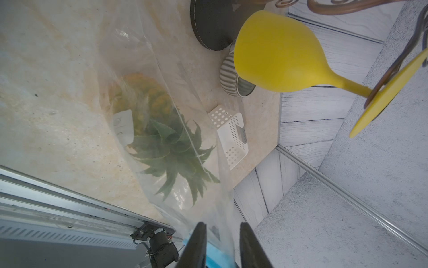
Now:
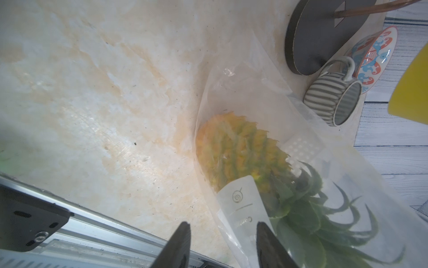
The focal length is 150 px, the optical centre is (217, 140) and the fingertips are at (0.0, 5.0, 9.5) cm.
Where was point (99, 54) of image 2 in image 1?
out of view
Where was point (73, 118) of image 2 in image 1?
out of view
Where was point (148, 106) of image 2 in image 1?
[45, 58]
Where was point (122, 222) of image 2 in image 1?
[35, 177]
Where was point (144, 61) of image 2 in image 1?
[30, 10]
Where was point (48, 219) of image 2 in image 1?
out of view
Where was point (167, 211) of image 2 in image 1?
[90, 169]
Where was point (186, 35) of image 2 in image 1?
out of view
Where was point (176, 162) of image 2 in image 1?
[92, 119]
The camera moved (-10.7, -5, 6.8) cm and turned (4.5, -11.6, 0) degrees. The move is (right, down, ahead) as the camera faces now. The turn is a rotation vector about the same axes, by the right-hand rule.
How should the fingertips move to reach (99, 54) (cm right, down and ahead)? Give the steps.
Same point in image 1: out of view, so can't triangulate
Depth by eye: about 15.9 cm
Right of the camera: about -12.6 cm
Down from the camera: about -8.5 cm
Offset = (right, down, depth) - fingertips = (-12.6, -8.5, 15.9) - (0.0, 5.0, 9.5) = (-12.6, -13.5, 6.4) cm
If I closed now, would that point be between the fingertips? no
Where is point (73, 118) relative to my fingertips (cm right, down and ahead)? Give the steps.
Same point in image 1: out of view, so can't triangulate
Depth by eye: about 17.2 cm
Right of the camera: about -16.7 cm
Down from the camera: about -2.4 cm
Offset = (right, down, depth) - fingertips = (-16.7, -2.4, 17.2) - (0.0, 5.0, 9.5) = (-16.7, -7.4, 7.7) cm
If I closed now, would that point be between the fingertips? no
